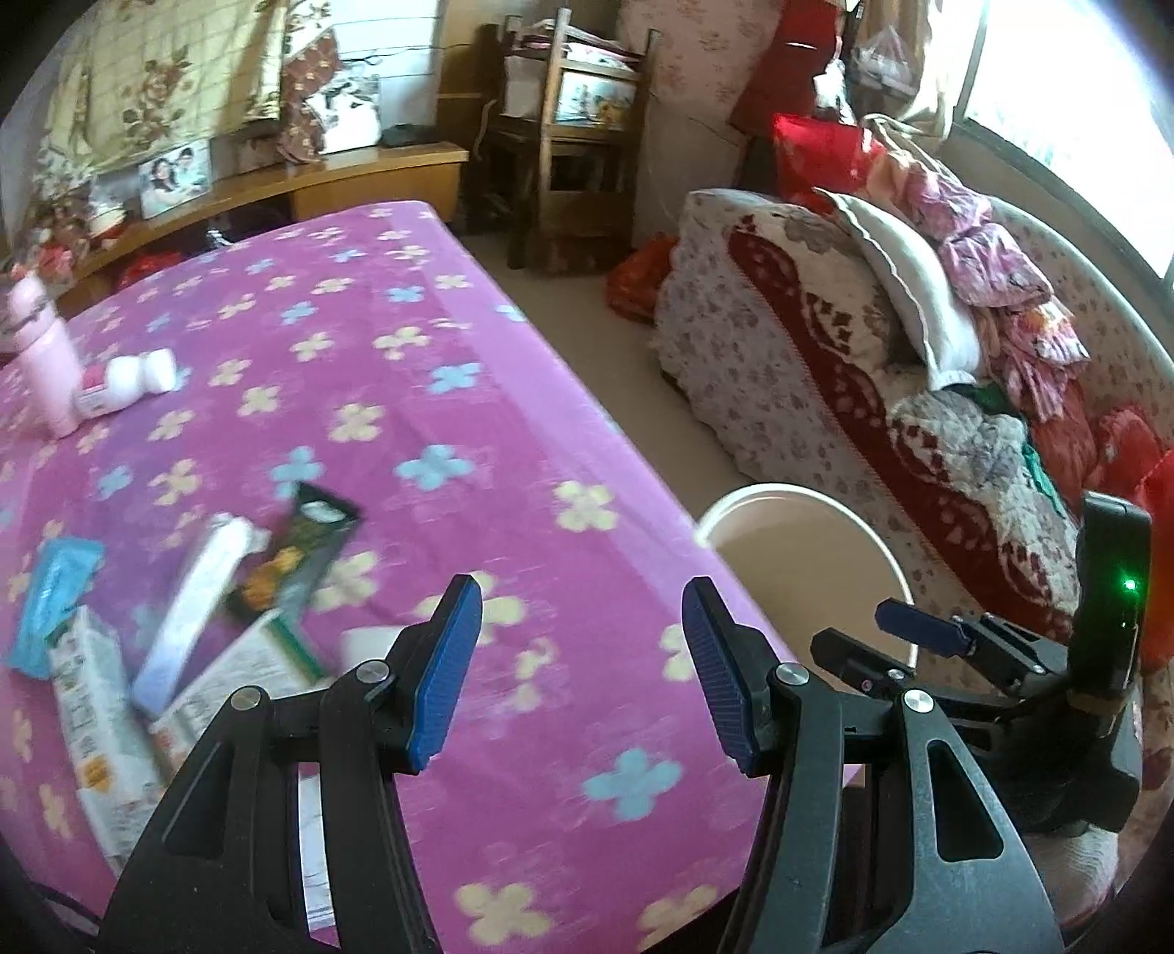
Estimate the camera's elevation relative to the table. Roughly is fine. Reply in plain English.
It's 9in up.

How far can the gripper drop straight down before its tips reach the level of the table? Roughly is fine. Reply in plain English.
The drop is 4in.

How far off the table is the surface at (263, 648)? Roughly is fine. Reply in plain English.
It's 1in up.

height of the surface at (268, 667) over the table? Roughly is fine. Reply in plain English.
It's 1in up.

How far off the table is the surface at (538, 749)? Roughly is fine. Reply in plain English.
Its height is 0in.

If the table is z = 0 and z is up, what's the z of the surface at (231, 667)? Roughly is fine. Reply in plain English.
Its height is 1in.

